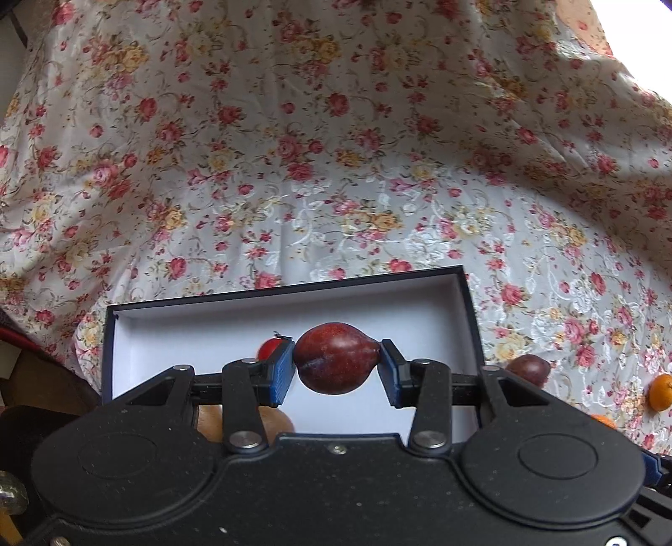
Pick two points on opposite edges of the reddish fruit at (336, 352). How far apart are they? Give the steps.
Real size ≈ 3.4 cm
Endpoints: (313, 390), (353, 326)
Size in pixels = √((353 − 313)² + (390 − 326)²) = 75 px
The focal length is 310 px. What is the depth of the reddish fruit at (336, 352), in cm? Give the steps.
Distance from the camera = focal length × real size / size in pixels = 310 × 3.4 / 75 = 14.1 cm
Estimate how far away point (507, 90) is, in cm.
25.8
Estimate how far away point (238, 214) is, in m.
0.327
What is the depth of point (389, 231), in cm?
30.4
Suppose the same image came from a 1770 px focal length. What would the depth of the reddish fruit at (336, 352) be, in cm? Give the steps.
Distance from the camera = focal length × real size / size in pixels = 1770 × 3.4 / 75 = 80.2 cm
